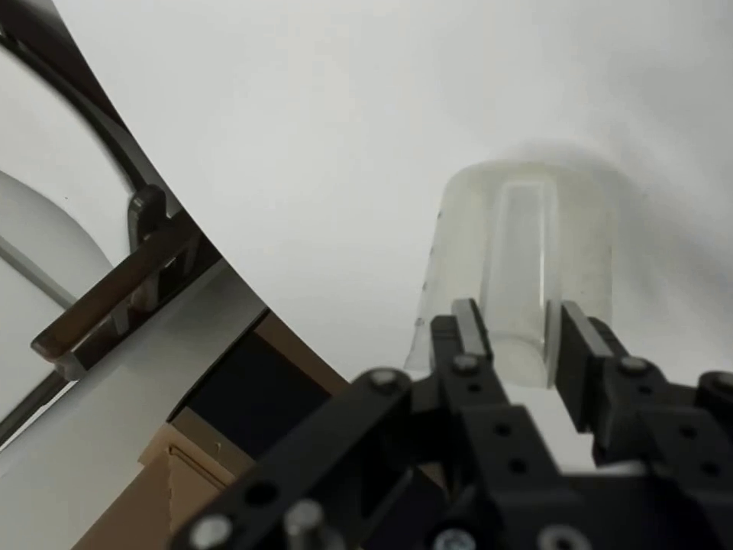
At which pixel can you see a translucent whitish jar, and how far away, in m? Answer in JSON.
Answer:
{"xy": [521, 229], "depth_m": 0.182}

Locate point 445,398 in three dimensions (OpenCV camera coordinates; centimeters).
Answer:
(1.7, 2.6, 11.7)

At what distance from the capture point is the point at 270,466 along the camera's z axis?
0.10 metres

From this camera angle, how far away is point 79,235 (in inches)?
46.72

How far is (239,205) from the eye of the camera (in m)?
0.40

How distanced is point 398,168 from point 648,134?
0.415 ft

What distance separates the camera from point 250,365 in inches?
34.02

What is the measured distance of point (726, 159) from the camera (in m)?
0.21

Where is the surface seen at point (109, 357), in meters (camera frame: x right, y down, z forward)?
(-0.501, 0.162, 1.142)

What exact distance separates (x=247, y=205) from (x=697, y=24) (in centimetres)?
29.1

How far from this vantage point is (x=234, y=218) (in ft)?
1.36

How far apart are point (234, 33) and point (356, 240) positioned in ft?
0.44

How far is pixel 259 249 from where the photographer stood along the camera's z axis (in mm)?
425

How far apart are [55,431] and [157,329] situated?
0.25 meters

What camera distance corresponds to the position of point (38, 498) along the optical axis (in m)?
1.04

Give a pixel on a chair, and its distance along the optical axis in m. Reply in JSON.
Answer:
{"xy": [104, 289], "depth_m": 0.816}

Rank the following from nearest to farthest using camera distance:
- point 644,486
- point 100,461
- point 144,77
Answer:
point 644,486, point 144,77, point 100,461

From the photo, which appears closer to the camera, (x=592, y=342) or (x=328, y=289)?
(x=592, y=342)

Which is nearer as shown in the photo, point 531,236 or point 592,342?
point 592,342
